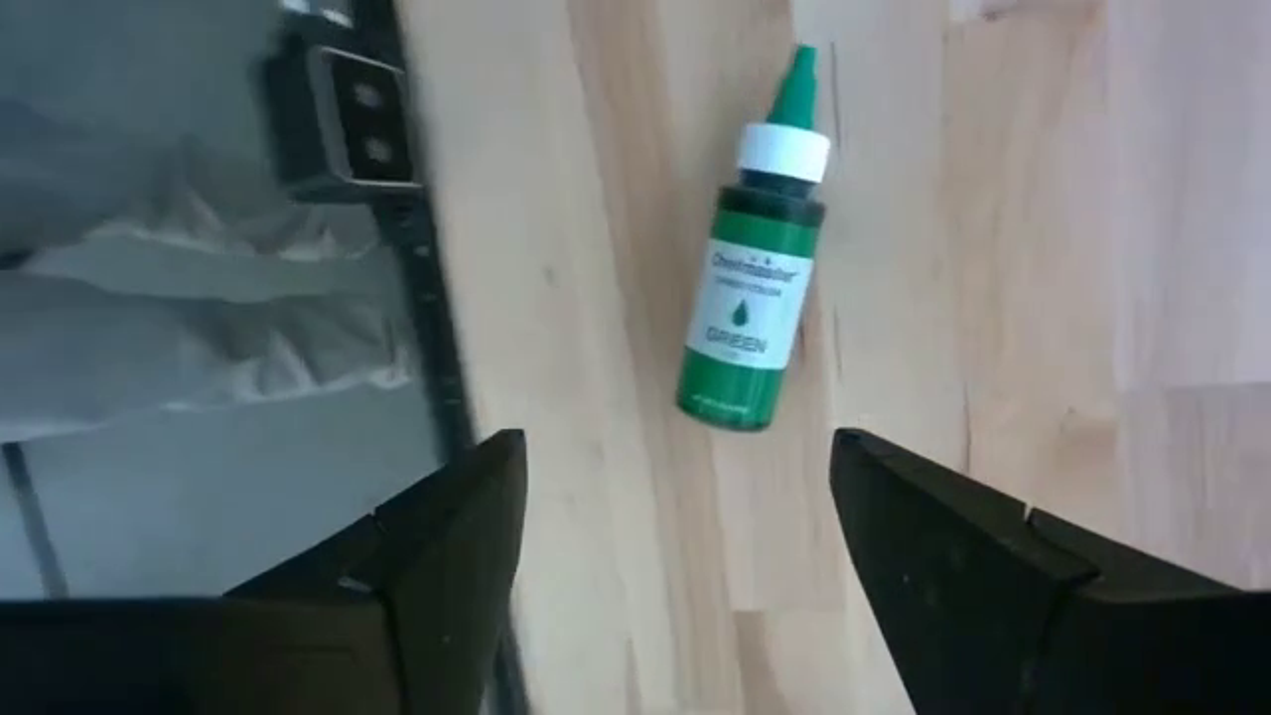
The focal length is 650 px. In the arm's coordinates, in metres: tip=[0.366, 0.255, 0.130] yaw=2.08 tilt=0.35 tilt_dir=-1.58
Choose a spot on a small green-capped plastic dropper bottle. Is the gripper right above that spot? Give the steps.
Small green-capped plastic dropper bottle: pixel (757, 285)
Where the gripper would land: (762, 358)
Offset right in the image: about -0.003 m
Offset up in the image: about 0.022 m
Image right, in the arm's axes = (cos(yaw), sin(yaw)) = (cos(2.08), sin(2.08)) = (-0.487, 0.873)
Image up, in the arm's axes = (-sin(yaw), cos(yaw)) = (-0.873, -0.487)
Move = offset right * image right + offset up * image up = -0.003 * (-0.487, 0.873) + 0.022 * (-0.873, -0.487) = (-0.018, -0.013) m
Goal = tip + move = (0.366, 0.255) + (-0.018, -0.013) = (0.348, 0.242) m
Distance to move = sqrt((-0.018)^2 + (-0.013)^2) = 0.022 m
Lined up (within 0.02 m)? 0.022 >= 0.02, so no
